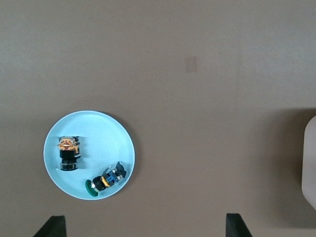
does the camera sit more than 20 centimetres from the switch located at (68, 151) Yes.
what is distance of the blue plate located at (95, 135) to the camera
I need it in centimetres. ~56.1 centimetres.
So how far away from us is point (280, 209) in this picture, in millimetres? ~564 millimetres.
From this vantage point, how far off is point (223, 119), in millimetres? ~545 millimetres.
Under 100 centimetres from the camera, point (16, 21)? Yes.
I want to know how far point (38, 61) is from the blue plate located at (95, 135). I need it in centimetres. ~18.8 centimetres.
